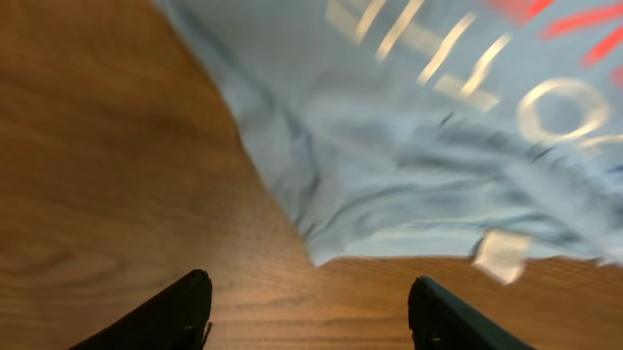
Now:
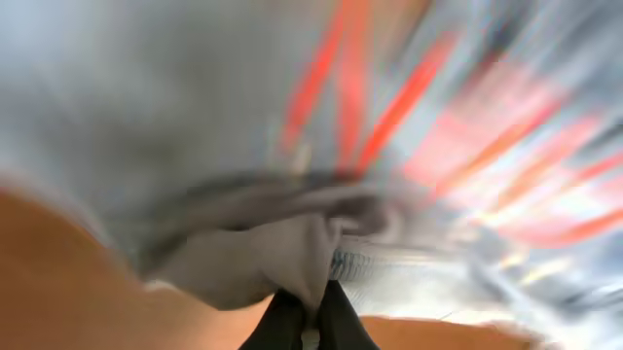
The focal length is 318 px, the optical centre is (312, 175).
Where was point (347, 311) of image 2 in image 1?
on the gripper
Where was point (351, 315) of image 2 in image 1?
on the gripper
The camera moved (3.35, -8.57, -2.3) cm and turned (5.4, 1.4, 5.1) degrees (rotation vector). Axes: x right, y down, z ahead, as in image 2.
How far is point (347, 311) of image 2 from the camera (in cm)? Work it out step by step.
In image 1: it moves with the camera, so can't triangulate
Depth ≈ 6.8 cm
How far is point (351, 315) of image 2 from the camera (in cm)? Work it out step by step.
In image 1: it moves with the camera, so can't triangulate
Depth ≈ 6.7 cm
